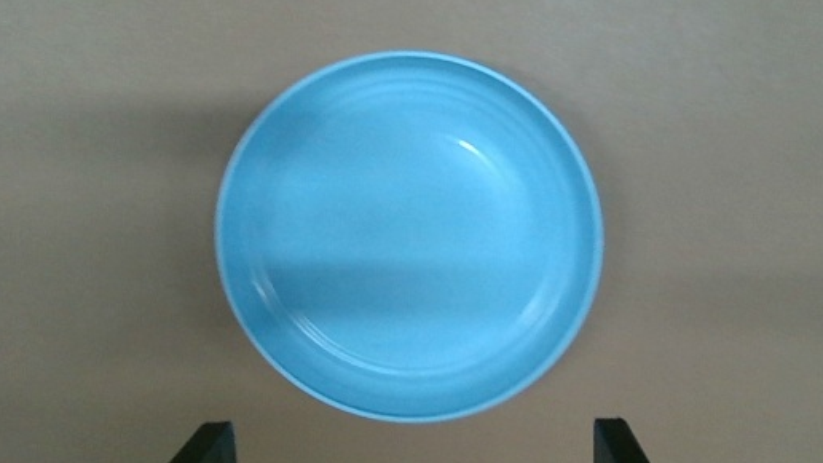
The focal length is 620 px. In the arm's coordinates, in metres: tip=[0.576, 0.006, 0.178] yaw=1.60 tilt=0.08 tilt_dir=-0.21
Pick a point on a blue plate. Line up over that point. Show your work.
Blue plate: pixel (409, 217)
Where the gripper would land: (439, 251)
Gap right in the picture ≈ -0.016 m
Gap up in the picture ≈ 0.018 m
Picture right, in the arm's axes = (cos(yaw), sin(yaw)) = (cos(1.60), sin(1.60)) = (-0.029, 1.000)
Picture up, in the arm's axes = (-sin(yaw), cos(yaw)) = (-1.000, -0.029)
Move = gap right × picture right + gap up × picture up = -0.016 × (-0.029, 1.000) + 0.018 × (-1.000, -0.029) = (-0.018, -0.017) m
Target = tip + move = (0.576, 0.006) + (-0.018, -0.017) = (0.558, -0.011) m
Distance to move = √((-0.018)² + (-0.017)²) = 0.025 m
Lined up already (within 0.02 m)? 0.025 ≥ 0.02, so no
